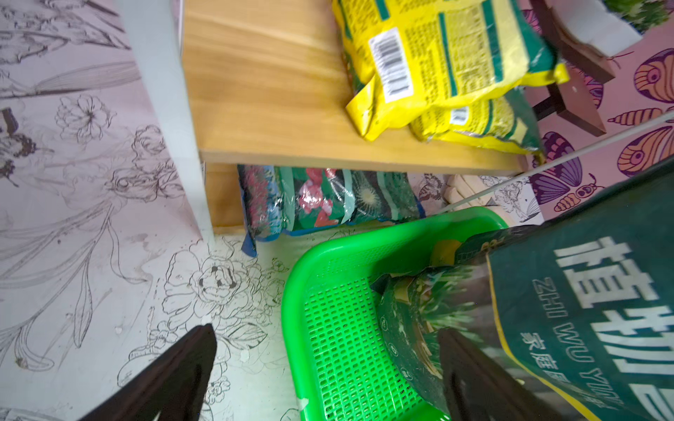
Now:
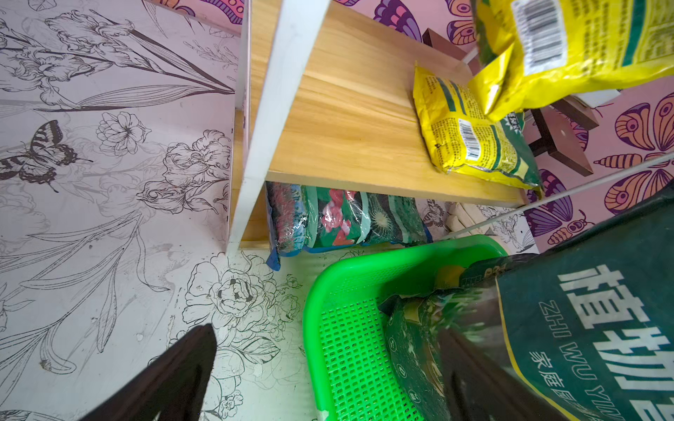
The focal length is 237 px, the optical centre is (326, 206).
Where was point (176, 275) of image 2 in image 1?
[153, 266]
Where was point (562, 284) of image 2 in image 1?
[559, 260]
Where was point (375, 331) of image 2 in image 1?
[367, 310]
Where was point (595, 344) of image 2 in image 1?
[593, 325]
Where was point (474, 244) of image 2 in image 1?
[471, 216]
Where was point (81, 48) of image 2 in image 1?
[30, 25]
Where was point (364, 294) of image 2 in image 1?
[355, 274]
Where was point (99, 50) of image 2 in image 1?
[51, 26]
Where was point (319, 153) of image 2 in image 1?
[270, 124]
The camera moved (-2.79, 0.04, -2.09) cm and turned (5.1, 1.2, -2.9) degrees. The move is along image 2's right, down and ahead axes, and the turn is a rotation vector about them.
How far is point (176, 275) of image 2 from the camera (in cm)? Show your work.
Same point in image 1: (153, 266)
Lens distortion: small
Corrected for the turn = (153, 266) rotated by (-5.1, -1.2, 2.9) degrees = (137, 281)
Parallax in x = 137 - 176 = -39 px
Pixels from centre = 137 - 326 = -189 px
Depth = (focal length * move right - pixels from centre * move ahead) / parallax = (237 * (-2.79) - (-189) * (-2.09)) / (-39) = (-661.23 - 395.01) / (-39) = -1056.24 / (-39) = 27.1 cm
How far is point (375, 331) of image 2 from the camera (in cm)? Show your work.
Same point in image 1: (367, 310)
Lens distortion: small, but non-square pixels can throw off triangulation
Estimated depth ~ 34.5 cm
